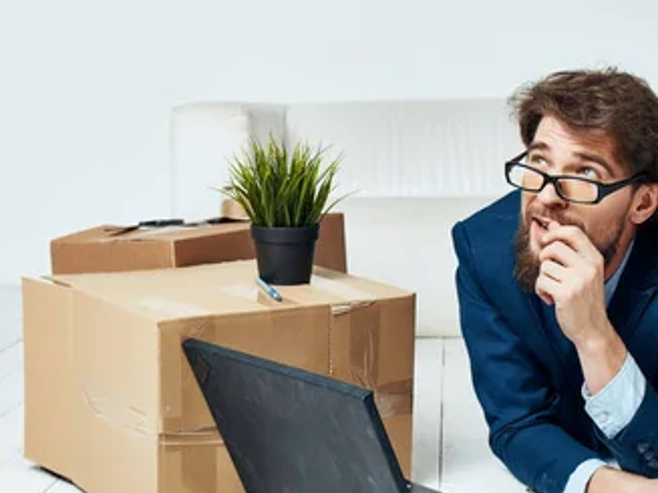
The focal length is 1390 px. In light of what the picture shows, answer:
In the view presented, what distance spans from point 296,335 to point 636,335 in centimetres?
53

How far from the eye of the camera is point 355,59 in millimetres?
4740

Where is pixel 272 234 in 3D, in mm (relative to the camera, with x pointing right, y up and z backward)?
(-93, 20, -2293)

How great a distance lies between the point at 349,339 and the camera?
7.29ft

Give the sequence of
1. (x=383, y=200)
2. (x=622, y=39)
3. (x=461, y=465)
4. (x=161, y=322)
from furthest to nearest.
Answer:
1. (x=622, y=39)
2. (x=383, y=200)
3. (x=461, y=465)
4. (x=161, y=322)

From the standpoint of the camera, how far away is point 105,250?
276cm

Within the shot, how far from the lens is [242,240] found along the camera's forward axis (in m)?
2.78

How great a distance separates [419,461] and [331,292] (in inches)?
17.5

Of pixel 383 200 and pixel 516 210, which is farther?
pixel 383 200

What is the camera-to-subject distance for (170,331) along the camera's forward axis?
2047 mm

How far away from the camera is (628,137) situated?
6.85 ft

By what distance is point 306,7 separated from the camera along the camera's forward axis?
4.75 m

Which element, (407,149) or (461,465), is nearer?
(461,465)

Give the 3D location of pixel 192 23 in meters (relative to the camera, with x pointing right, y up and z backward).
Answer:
(-0.47, 0.77, -4.79)

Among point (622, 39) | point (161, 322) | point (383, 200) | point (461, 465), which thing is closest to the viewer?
point (161, 322)

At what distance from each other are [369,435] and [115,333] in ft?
1.86

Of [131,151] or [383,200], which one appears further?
[131,151]

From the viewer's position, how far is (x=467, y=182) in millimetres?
4009

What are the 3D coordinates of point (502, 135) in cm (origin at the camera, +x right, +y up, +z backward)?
(50, 32, -404)

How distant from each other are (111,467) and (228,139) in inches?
69.6

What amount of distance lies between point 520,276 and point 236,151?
70.1 inches

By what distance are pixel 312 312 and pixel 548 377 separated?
0.42 meters

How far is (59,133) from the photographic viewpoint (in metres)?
4.87
